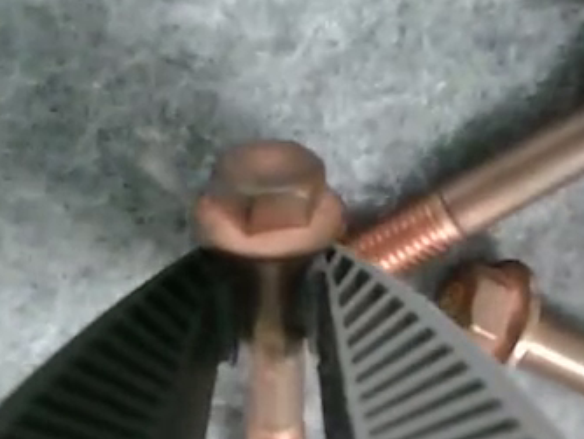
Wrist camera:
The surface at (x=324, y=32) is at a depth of 11.8 cm.
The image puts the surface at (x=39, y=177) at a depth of 12.8 cm.
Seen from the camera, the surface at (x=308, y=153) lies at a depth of 11.2 cm.
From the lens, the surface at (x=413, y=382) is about 9.4 cm away.
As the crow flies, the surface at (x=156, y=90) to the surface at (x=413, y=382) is 5.9 cm.
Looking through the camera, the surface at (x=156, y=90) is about 12.2 cm away.
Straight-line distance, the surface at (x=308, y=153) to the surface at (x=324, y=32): 2.0 cm.
